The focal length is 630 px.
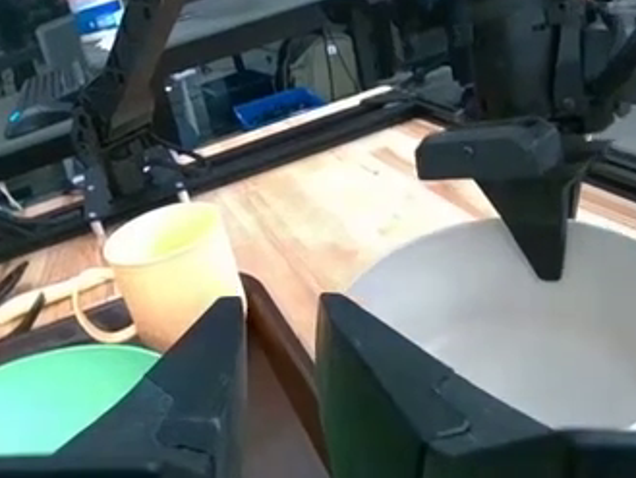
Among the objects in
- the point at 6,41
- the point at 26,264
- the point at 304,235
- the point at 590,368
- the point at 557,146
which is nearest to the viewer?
the point at 557,146

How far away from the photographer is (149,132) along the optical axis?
71.6cm

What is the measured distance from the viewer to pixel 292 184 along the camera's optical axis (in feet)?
2.335

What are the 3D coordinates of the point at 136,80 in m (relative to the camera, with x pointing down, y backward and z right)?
(-0.160, -0.610, -0.184)

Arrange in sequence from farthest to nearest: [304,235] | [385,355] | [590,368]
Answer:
[304,235], [590,368], [385,355]

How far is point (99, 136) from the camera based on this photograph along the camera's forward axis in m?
0.668

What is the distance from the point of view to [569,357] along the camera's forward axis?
0.365 metres

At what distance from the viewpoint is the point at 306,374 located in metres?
0.380

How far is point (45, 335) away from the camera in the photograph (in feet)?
1.625

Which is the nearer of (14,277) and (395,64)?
(14,277)

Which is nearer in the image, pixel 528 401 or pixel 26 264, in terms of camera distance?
pixel 528 401

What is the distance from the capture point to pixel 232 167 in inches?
30.53

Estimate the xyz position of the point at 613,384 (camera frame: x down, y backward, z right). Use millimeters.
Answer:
(71, -339, 143)

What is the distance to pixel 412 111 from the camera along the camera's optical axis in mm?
828

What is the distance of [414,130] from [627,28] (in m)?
0.451

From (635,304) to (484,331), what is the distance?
0.263 ft

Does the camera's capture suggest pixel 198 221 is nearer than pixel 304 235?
Yes

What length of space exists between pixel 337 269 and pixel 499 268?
164 millimetres

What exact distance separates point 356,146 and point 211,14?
25.25 inches

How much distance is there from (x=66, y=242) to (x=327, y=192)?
0.309 meters

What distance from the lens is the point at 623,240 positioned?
1.129 feet

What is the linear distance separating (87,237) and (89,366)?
0.331 m

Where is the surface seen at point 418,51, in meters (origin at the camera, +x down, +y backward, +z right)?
(-1.029, -3.524, 0.535)
